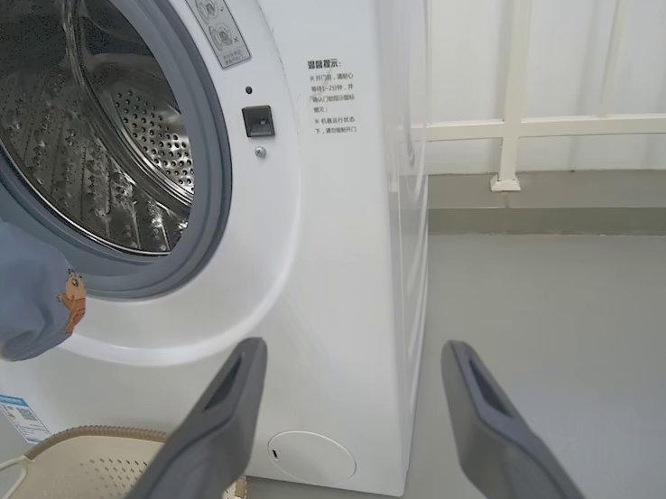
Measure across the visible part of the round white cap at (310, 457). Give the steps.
Actual size ≈ 10.3 cm
Endpoints: (268, 444), (353, 472)
Size in the image = √((353 − 268)² + (472 − 444)²) = 89 px
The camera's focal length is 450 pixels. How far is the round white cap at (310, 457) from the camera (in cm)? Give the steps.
Distance = focal length × actual size ÷ size in the image = 450 × 10.3 ÷ 89 = 52.1 cm
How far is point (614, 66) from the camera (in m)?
0.960
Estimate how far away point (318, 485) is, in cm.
54.1
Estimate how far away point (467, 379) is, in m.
0.090
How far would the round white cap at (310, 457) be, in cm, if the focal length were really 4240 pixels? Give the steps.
Distance = focal length × actual size ÷ size in the image = 4240 × 10.3 ÷ 89 = 490.7 cm
